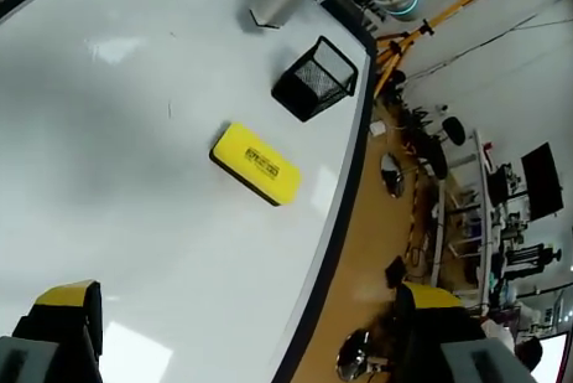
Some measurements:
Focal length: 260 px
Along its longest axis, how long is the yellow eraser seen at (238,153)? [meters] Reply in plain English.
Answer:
In real life, the yellow eraser seen at (238,153) is about 0.110 meters long.
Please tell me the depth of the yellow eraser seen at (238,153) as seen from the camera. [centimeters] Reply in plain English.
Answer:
From the lens, the yellow eraser seen at (238,153) is about 28.8 centimeters away.
